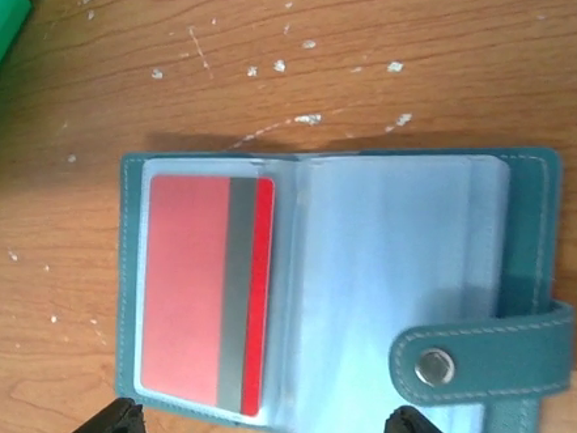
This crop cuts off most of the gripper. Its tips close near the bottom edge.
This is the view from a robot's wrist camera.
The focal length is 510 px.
State the lateral offset of the strap located at x=518, y=356 with respect to the gripper tips.
(1) 6 cm left (2) 6 cm right
2
Please estimate how far the strap located at x=518, y=356 lies ahead of the gripper tips along its pointing axis.
(1) 3 cm (2) 2 cm
1
